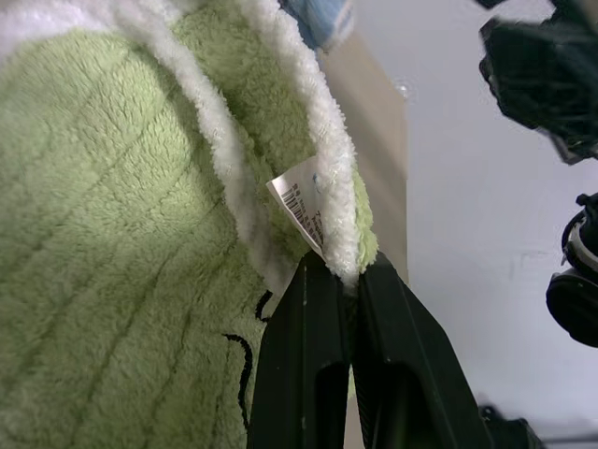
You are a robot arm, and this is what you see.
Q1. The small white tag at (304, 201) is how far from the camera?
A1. Looks like 81 mm.

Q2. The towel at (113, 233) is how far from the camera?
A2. Looks like 89 mm.

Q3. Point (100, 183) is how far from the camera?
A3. Looks like 90 mm.

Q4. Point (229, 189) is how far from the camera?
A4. Looks like 98 mm.

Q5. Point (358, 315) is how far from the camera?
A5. Looks like 71 mm.

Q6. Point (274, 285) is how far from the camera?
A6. Looks like 96 mm.

